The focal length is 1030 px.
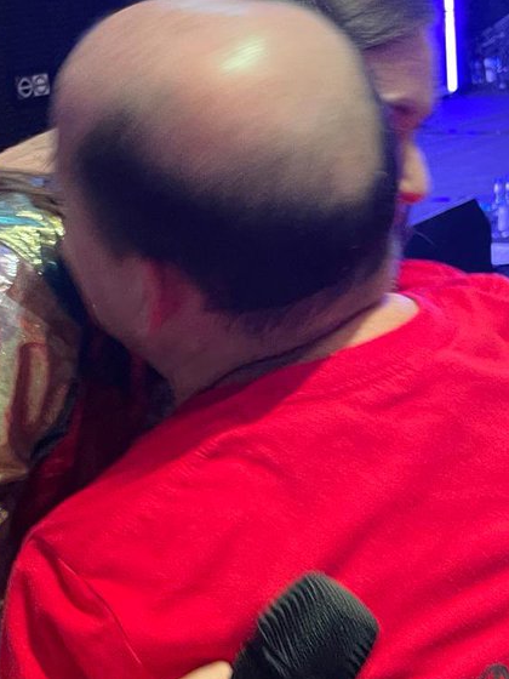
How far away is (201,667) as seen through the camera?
0.51m

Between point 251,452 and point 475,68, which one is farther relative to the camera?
point 475,68

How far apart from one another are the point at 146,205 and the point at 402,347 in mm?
170

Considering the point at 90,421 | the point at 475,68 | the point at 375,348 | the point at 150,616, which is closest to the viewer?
the point at 150,616

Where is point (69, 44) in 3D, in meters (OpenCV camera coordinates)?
(-0.32, -0.51, 1.74)

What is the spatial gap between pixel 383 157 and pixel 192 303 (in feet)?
0.45

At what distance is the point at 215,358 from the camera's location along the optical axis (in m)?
0.62

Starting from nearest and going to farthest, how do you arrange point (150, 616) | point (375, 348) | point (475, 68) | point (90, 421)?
1. point (150, 616)
2. point (375, 348)
3. point (90, 421)
4. point (475, 68)

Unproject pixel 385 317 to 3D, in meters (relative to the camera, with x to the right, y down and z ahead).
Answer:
(0.08, -0.01, 0.63)

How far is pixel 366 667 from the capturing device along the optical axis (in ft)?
1.75

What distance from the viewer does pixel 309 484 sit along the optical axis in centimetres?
54

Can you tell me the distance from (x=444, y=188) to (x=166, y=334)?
13.2 ft

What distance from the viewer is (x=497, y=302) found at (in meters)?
0.72

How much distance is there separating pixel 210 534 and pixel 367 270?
19 centimetres

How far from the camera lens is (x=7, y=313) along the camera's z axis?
66 centimetres

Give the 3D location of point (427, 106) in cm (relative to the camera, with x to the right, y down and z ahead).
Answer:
(13, -18, 80)

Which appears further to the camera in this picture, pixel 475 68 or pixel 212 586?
pixel 475 68

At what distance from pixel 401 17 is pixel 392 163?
21cm

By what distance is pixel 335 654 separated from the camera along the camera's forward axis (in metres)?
0.48

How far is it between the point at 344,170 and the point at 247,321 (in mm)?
102

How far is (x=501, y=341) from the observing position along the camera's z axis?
0.68m

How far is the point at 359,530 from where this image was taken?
535 mm
